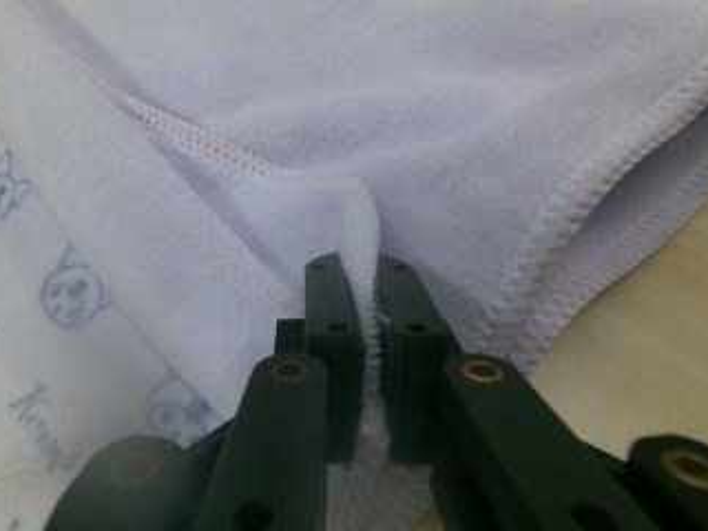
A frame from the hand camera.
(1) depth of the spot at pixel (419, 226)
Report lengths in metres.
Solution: I'd estimate 0.120 metres.
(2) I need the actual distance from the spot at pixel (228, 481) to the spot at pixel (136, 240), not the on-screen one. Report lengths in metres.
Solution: Estimated: 0.105 metres.
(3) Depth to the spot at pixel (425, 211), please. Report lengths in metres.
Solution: 0.121 metres.
